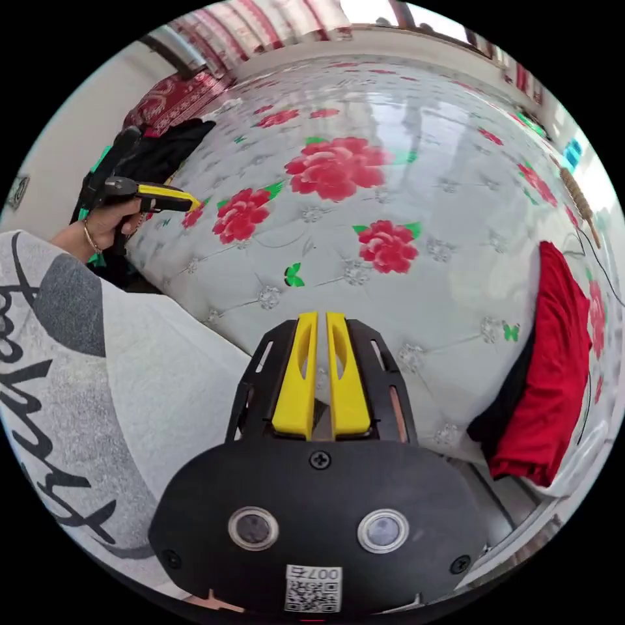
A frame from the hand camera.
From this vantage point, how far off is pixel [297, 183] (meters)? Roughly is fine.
Estimated at 0.30 m.
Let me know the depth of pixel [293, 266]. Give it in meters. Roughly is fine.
About 0.27 m from the camera.
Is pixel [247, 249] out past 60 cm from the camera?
No.
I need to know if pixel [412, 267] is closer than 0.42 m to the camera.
Yes.
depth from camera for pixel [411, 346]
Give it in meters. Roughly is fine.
Close to 0.21 m.
